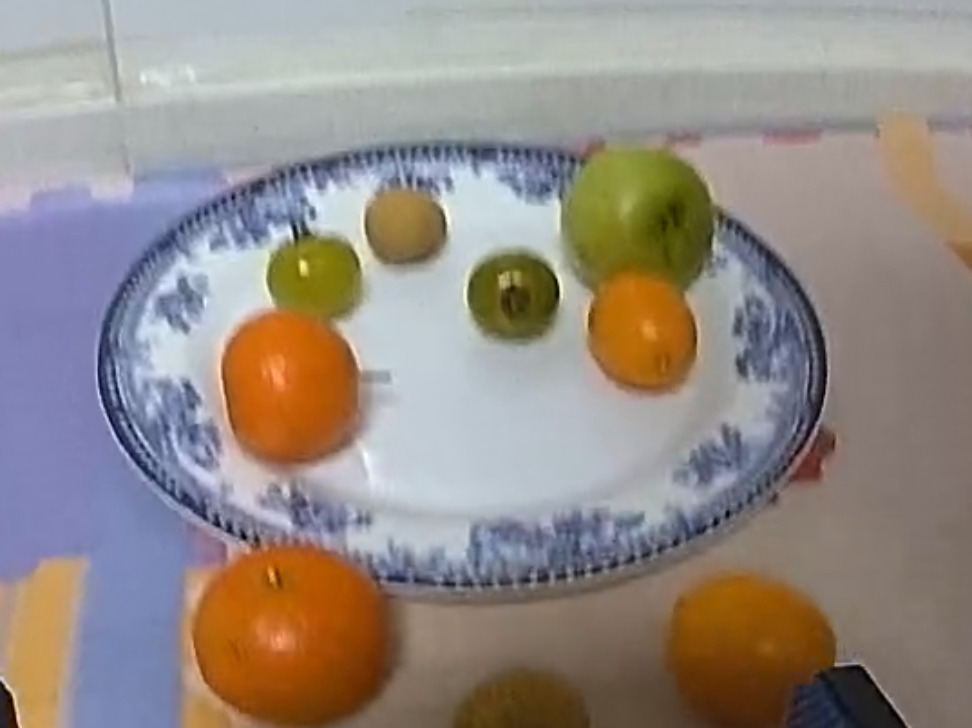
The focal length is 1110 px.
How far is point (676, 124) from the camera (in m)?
0.428
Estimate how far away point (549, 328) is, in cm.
34.4
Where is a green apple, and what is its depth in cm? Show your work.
Pixel: (639, 207)
Edges: (561, 214), (715, 220)
Apparent span = √((715 − 561)² + (220 − 214)²) = 154 px
Physical span ≈ 4.9 cm
Depth = focal length × physical span ÷ apparent span = 1110 × 4.9 ÷ 154 = 35.3 cm
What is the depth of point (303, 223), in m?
0.389
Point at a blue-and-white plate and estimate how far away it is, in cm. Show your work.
Pixel: (498, 468)
Edges: (100, 369), (824, 369)
Apparent span = 824 − 100 = 724 px
Physical span ≈ 21.3 cm
Depth = focal length × physical span ÷ apparent span = 1110 × 21.3 ÷ 724 = 32.7 cm
